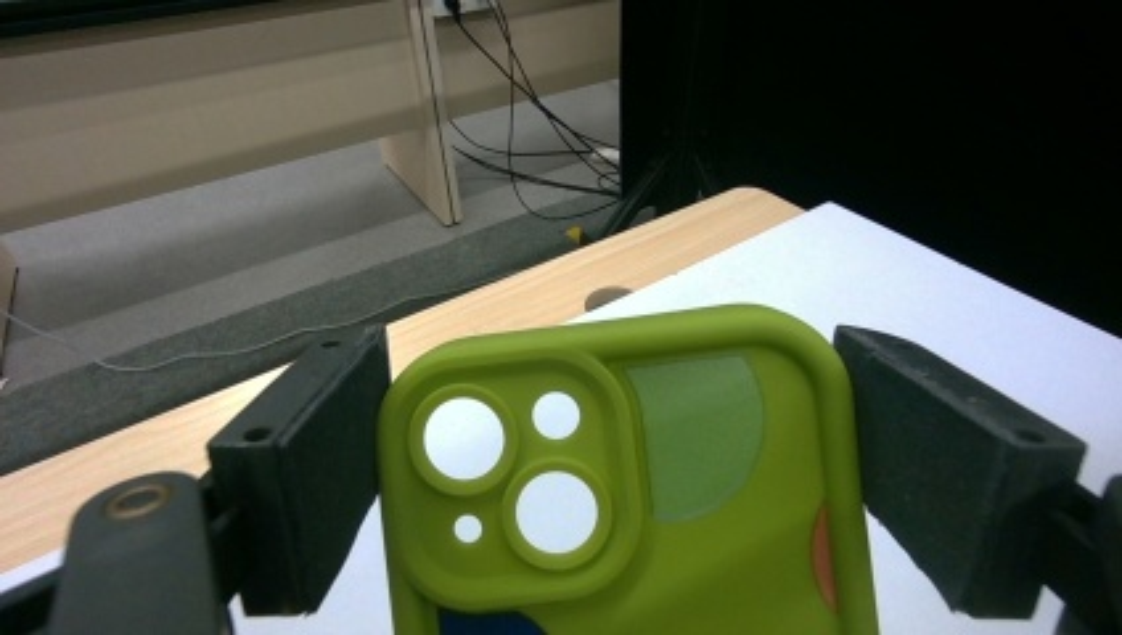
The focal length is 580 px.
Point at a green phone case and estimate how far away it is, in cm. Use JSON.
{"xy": [617, 456], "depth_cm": 8.7}
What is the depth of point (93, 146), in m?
1.252
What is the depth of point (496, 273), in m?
1.591
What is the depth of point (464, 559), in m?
0.088
